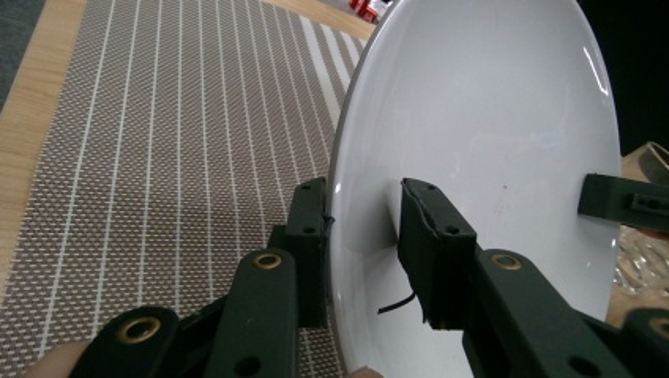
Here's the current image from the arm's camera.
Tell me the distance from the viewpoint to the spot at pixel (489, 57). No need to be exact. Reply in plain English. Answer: In camera coordinates, the spot at pixel (489, 57) has a depth of 14 centimeters.
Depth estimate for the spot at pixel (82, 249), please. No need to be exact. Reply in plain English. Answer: The distance from the camera to the spot at pixel (82, 249) is 13 centimeters.
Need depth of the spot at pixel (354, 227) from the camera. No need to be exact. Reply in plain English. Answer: Relative to the camera, the spot at pixel (354, 227) sits at a depth of 9 centimeters.
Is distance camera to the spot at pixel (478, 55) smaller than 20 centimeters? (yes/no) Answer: Yes.
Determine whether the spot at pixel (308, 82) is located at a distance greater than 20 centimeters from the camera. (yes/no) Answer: Yes.
